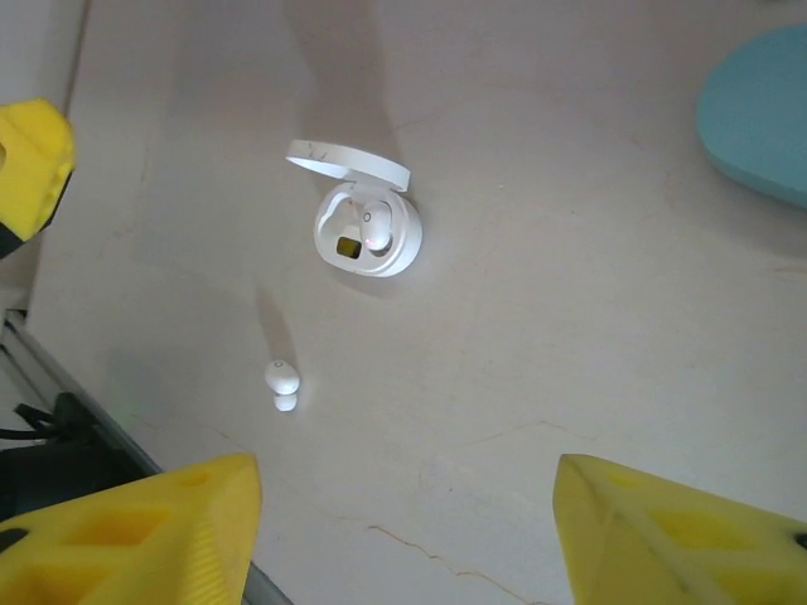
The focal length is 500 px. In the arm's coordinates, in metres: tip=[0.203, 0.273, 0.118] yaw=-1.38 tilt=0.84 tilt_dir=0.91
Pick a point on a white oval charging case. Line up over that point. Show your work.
White oval charging case: at (332, 158)
Going straight down, the gripper lands at: (581, 427)
Gap right in the picture ≈ -0.075 m
Gap up in the picture ≈ 0.102 m
Picture right, in the arm's axes = (cos(yaw), sin(yaw)) = (cos(-1.38), sin(-1.38)) = (0.190, -0.982)
Picture up, in the arm's axes = (-sin(yaw), cos(yaw)) = (0.982, 0.190)
Move = gap right · picture right + gap up · picture up = -0.075 · (0.190, -0.982) + 0.102 · (0.982, 0.190) = (0.086, 0.093) m
Target = tip + move = (0.203, 0.273) + (0.086, 0.093) = (0.289, 0.366) m
Distance to move = √(0.086² + 0.093²) = 0.127 m
Lined up to begin with (within 0.02 m)? 0.127 ≥ 0.02, so no
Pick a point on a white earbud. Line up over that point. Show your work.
White earbud: at (281, 377)
Going straight down, the gripper lands at: (581, 427)
Gap right in the picture ≈ -0.150 m
Gap up in the picture ≈ 0.016 m
Picture right, in the arm's axes = (cos(yaw), sin(yaw)) = (cos(-1.38), sin(-1.38)) = (0.190, -0.982)
Picture up, in the arm's axes = (-sin(yaw), cos(yaw)) = (0.982, 0.190)
Move = gap right · picture right + gap up · picture up = -0.150 · (0.190, -0.982) + 0.016 · (0.982, 0.190) = (-0.013, 0.150) m
Target = tip + move = (0.203, 0.273) + (-0.013, 0.150) = (0.190, 0.423) m
Distance to move = √((-0.013)² + 0.150²) = 0.151 m
Lined up to begin with (within 0.02 m)? 0.151 ≥ 0.02, so no
